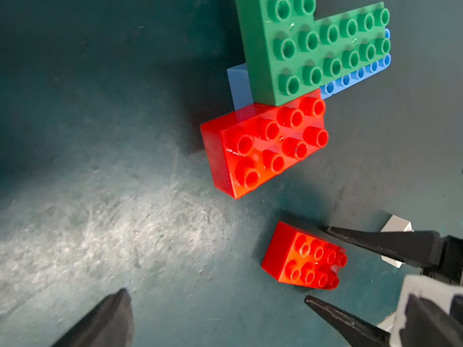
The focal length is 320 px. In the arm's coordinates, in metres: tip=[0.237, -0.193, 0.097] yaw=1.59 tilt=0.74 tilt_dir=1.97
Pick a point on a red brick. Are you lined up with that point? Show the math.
Red brick: pixel (261, 146)
Spot straight below the gripper: (159, 217)
Gap right in the image ≈ 0.035 m
Gap up in the image ≈ 0.035 m
Image right, in the arm's axes = (cos(yaw), sin(yaw)) = (cos(1.59), sin(1.59)) = (-0.019, 1.000)
Image up, in the arm's axes = (-sin(yaw), cos(yaw)) = (-1.000, -0.019)
Move = gap right × image right + gap up × image up = 0.035 × (-0.019, 1.000) + 0.035 × (-1.000, -0.019) = (-0.036, 0.034) m
Target = tip + move = (0.237, -0.193) + (-0.036, 0.034) = (0.201, -0.159) m
Length of the move = √((-0.036)² + 0.034²) = 0.050 m
Lined up (within 0.02 m)? 0.050 ≥ 0.02, so no
